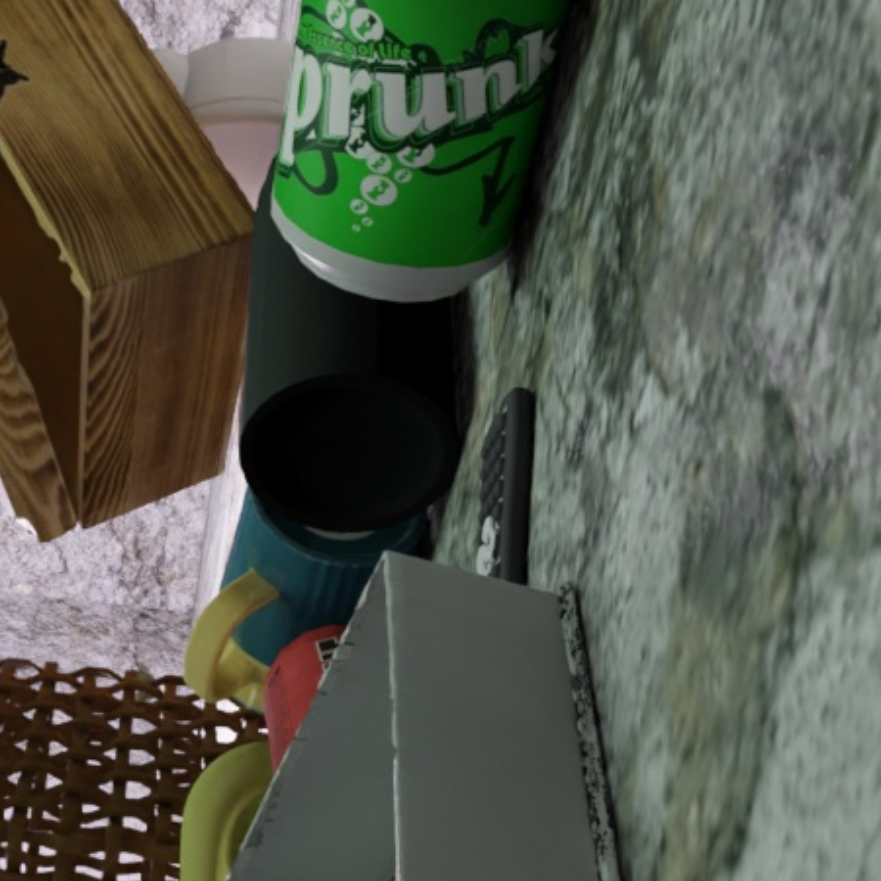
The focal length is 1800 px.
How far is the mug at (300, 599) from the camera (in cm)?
78.3
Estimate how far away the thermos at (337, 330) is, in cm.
76.7
